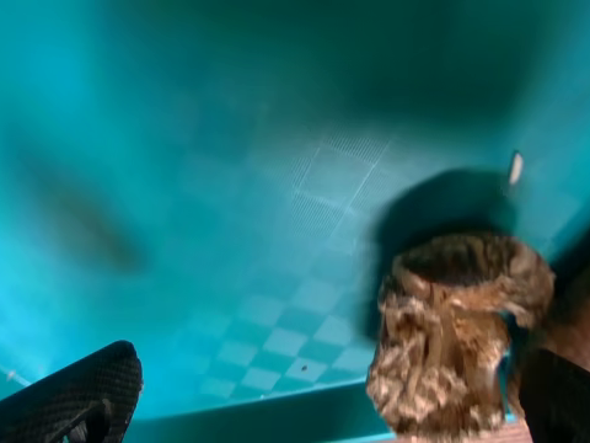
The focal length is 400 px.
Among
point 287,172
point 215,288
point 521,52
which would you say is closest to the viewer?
point 521,52

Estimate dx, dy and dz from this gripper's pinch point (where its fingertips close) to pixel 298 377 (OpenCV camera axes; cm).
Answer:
(-0.7, 2.2, 4.9)

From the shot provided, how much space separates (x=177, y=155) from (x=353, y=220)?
4.3 cm

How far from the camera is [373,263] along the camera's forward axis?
106 mm

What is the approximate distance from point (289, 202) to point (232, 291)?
0.120 ft

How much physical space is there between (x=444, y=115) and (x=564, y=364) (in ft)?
0.186

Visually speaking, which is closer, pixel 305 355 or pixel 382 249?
pixel 382 249

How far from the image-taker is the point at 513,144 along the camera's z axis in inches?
3.20

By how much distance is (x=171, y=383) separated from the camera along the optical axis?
0.152 metres

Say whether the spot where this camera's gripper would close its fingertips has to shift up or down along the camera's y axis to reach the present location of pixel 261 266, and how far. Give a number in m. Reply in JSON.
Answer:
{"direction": "up", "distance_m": 0.022}

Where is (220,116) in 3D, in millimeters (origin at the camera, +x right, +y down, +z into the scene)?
(-15, -22, 84)

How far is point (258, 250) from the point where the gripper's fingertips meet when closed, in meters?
0.034

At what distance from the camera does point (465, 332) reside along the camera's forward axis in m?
0.093

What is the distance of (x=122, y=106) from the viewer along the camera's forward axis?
0.085m

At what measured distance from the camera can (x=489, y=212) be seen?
0.303ft

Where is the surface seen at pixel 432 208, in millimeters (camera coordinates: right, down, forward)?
(33, -3, 93)

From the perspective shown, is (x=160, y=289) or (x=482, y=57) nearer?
(x=482, y=57)

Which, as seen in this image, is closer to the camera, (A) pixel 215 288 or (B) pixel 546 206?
(B) pixel 546 206

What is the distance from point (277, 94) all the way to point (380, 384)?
0.254ft

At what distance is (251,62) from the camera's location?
7.7 cm

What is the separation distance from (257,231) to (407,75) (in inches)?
2.03

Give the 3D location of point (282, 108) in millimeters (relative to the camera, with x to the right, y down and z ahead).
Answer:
(-2, -23, 82)

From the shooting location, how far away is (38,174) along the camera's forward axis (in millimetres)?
98

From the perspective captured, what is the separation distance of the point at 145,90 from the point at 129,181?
2.3cm

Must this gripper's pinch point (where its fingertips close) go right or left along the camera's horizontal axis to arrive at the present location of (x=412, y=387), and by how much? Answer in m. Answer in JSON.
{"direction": "right", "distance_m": 0.021}

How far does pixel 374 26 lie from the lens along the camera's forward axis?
7.1cm

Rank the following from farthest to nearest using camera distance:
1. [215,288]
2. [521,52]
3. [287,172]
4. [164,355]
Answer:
[164,355] > [215,288] > [287,172] > [521,52]
